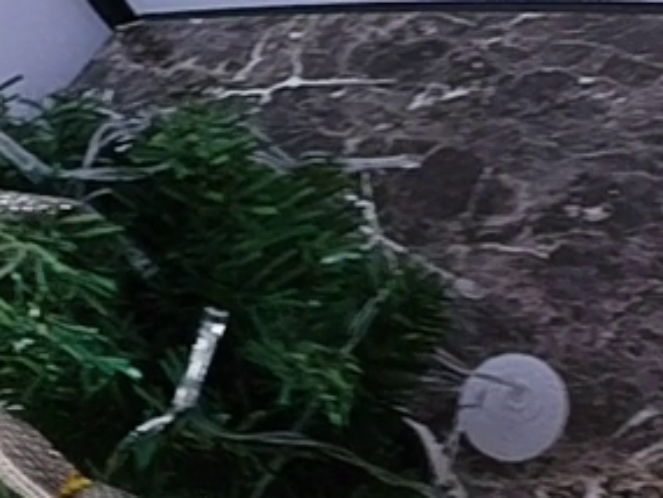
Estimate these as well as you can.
### point (17, 171) vs point (622, 238), which is further away
Tell me briefly.
Point (622, 238), I'd say.

### point (494, 401) vs point (243, 494), which is further away
Tell me briefly.
Point (494, 401), I'd say.

### point (510, 466) vs point (112, 66), which is further away
Tell me briefly.
Point (112, 66), I'd say.

### Report the point-to-point distance between point (189, 157) and point (17, 171). In centimeters, please. Tell me briefly.
Estimated: 4.5cm.

### Camera distance of point (189, 157) in centimeters? Tell me briefly.
Maybe 20.6cm.

